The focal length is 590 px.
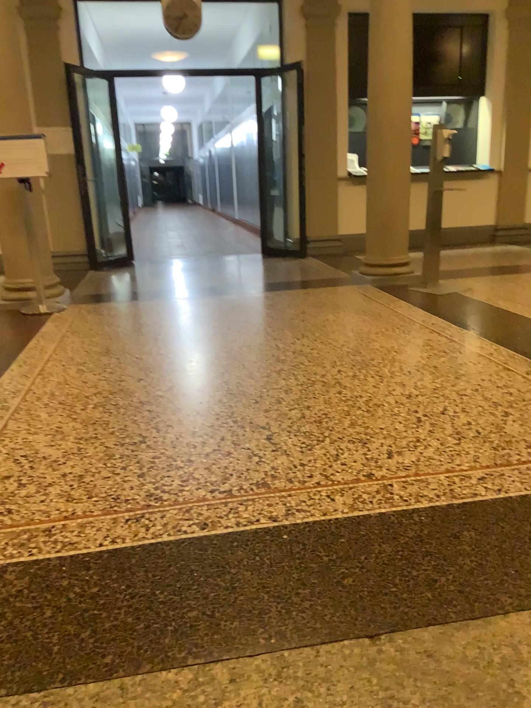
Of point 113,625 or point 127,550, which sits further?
point 127,550

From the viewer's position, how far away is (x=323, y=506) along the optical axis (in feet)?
5.84

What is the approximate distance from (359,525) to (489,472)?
21.7 inches

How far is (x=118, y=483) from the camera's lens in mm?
1955

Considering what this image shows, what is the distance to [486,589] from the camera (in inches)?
54.1

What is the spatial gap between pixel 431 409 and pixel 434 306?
2184 millimetres

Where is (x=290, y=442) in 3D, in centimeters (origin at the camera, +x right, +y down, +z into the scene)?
(10, 36, 222)

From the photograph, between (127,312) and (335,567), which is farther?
(127,312)

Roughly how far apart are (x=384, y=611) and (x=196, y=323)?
303 cm

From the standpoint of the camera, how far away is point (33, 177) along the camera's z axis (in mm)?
4566

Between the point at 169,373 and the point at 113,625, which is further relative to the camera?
the point at 169,373

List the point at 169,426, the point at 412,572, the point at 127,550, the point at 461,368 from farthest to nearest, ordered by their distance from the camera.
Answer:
the point at 461,368
the point at 169,426
the point at 127,550
the point at 412,572

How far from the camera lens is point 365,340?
358cm

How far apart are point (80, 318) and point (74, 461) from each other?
2.56 meters

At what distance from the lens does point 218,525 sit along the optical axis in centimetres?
169

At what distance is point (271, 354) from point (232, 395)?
679mm

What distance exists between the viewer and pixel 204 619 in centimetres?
133

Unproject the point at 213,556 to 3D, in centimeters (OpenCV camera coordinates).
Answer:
(-14, 55, 154)

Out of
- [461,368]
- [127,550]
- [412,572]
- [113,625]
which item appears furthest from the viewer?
[461,368]

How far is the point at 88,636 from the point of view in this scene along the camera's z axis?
1.30 m

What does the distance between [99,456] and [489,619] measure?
1.42 meters

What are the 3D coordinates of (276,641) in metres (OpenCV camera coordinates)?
(0.03, 0.63, 1.25)

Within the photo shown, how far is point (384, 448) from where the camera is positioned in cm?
214
